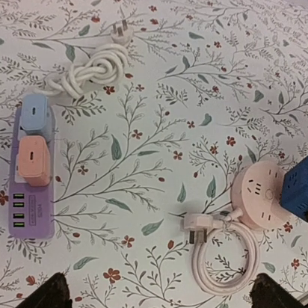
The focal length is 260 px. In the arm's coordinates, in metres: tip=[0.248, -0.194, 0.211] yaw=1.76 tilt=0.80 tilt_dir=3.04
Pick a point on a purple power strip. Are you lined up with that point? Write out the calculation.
Purple power strip: at (31, 189)
Going straight down, the gripper lands at: (110, 258)
Gap right in the image ≈ -0.095 m
Gap up in the image ≈ 0.070 m
Image right, in the arm's axes = (cos(yaw), sin(yaw)) = (cos(1.76), sin(1.76)) = (-0.188, 0.982)
Image up, in the arm's axes = (-sin(yaw), cos(yaw)) = (-0.982, -0.188)
Move = gap right × image right + gap up × image up = -0.095 × (-0.188, 0.982) + 0.070 × (-0.982, -0.188) = (-0.051, -0.106) m
Goal = tip + move = (0.248, -0.194) + (-0.051, -0.106) = (0.197, -0.300) m
Distance to move = √((-0.051)² + (-0.106)²) = 0.118 m
Lined up (within 0.02 m)? 0.118 ≥ 0.02, so no
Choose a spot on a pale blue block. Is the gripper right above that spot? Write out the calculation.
Pale blue block: at (37, 114)
Going straight down, the gripper lands at: (110, 258)
Gap right in the image ≈ -0.091 m
Gap up in the image ≈ 0.140 m
Image right, in the arm's axes = (cos(yaw), sin(yaw)) = (cos(1.76), sin(1.76)) = (-0.188, 0.982)
Image up, in the arm's axes = (-sin(yaw), cos(yaw)) = (-0.982, -0.188)
Move = gap right × image right + gap up × image up = -0.091 × (-0.188, 0.982) + 0.140 × (-0.982, -0.188) = (-0.120, -0.116) m
Goal = tip + move = (0.248, -0.194) + (-0.120, -0.116) = (0.128, -0.310) m
Distance to move = √((-0.120)² + (-0.116)²) = 0.167 m
Lined up (within 0.02 m)? 0.167 ≥ 0.02, so no
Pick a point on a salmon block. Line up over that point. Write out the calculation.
Salmon block: at (36, 159)
Going straight down, the gripper lands at: (110, 258)
Gap right in the image ≈ -0.084 m
Gap up in the image ≈ 0.092 m
Image right, in the arm's axes = (cos(yaw), sin(yaw)) = (cos(1.76), sin(1.76)) = (-0.188, 0.982)
Image up, in the arm's axes = (-sin(yaw), cos(yaw)) = (-0.982, -0.188)
Move = gap right × image right + gap up × image up = -0.084 × (-0.188, 0.982) + 0.092 × (-0.982, -0.188) = (-0.075, -0.100) m
Goal = tip + move = (0.248, -0.194) + (-0.075, -0.100) = (0.173, -0.294) m
Distance to move = √((-0.075)² + (-0.100)²) = 0.125 m
Already lined up (within 0.02 m)? 0.125 ≥ 0.02, so no
